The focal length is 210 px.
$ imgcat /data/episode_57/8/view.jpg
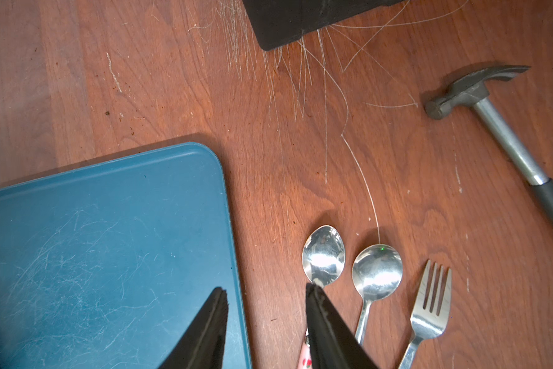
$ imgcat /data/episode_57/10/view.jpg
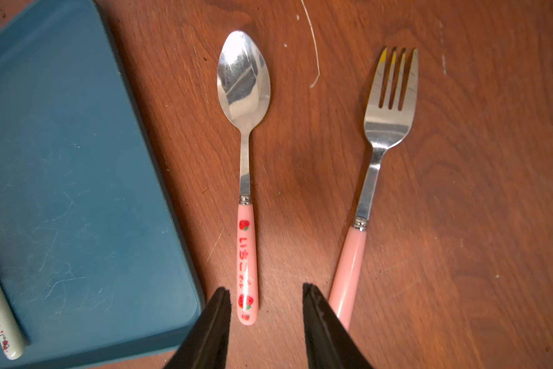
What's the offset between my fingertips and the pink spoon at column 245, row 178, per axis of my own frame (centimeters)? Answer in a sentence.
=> You'd move 2 cm to the left, 3 cm up and 6 cm forward.
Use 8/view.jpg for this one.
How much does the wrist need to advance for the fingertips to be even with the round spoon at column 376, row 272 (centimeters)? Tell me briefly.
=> The round spoon at column 376, row 272: 6 cm.
